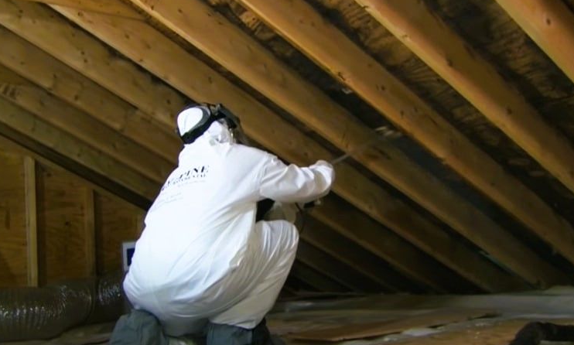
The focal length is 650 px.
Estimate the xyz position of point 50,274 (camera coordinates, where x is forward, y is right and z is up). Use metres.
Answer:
(4.55, -1.62, -0.70)

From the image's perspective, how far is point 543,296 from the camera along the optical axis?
3.45m

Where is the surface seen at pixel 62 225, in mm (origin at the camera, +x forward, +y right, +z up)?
(4595, -1556, -367)

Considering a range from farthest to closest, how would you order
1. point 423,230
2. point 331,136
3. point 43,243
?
point 43,243 → point 423,230 → point 331,136

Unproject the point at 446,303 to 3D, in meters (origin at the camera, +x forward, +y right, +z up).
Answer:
(3.78, 0.93, -0.77)

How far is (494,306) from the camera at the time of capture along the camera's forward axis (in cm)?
358

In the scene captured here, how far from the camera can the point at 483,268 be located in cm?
389

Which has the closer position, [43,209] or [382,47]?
[382,47]

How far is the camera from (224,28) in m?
2.71

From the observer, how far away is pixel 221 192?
2210 mm

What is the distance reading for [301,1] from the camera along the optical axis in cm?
244

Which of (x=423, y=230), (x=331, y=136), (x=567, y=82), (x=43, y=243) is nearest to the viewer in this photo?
(x=567, y=82)

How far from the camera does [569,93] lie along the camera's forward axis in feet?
7.94

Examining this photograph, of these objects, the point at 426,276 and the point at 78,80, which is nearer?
the point at 78,80

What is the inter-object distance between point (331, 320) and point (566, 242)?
49.7 inches

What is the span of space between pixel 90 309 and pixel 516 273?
240cm

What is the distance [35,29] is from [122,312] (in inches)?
68.0

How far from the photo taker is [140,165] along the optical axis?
13.1ft

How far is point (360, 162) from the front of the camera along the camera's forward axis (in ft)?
10.3

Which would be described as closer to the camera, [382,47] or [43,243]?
[382,47]

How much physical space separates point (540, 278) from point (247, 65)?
83.4 inches

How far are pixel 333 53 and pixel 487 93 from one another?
0.59m

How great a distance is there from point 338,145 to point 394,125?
32 centimetres
